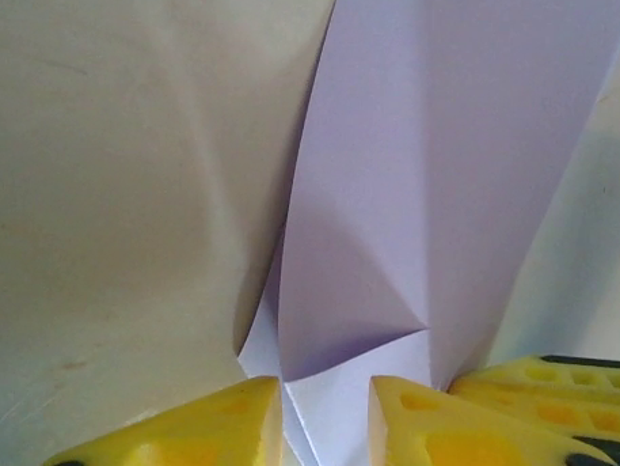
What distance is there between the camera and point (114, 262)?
7.2 cm

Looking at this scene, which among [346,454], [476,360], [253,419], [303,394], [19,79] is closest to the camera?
[19,79]

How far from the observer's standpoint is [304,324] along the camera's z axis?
0.337 ft

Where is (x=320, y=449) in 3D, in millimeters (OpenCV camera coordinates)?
(2, 49, 124)

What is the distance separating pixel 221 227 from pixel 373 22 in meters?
0.04

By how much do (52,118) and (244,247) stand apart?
36 millimetres

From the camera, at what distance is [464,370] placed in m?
0.16

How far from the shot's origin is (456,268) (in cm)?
13.5

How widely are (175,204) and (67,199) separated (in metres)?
0.01

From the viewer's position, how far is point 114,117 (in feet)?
0.21

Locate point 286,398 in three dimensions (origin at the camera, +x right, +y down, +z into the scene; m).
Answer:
(-0.005, 0.033, 0.108)

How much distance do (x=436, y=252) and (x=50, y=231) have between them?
86mm

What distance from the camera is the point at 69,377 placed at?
74 millimetres

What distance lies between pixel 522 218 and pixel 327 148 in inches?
3.36

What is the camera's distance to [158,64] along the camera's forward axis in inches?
2.55

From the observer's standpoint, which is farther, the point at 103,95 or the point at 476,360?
the point at 476,360

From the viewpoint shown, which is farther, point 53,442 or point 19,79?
point 53,442

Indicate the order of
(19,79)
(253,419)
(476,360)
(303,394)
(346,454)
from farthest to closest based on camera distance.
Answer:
(476,360) → (346,454) → (303,394) → (253,419) → (19,79)

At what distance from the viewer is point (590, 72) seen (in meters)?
0.14

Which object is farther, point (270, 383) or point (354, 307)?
point (354, 307)

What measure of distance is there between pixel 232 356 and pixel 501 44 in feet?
0.28

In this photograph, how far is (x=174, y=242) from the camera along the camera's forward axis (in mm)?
77

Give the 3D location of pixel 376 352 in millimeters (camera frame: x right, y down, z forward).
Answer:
(15, 27, 124)
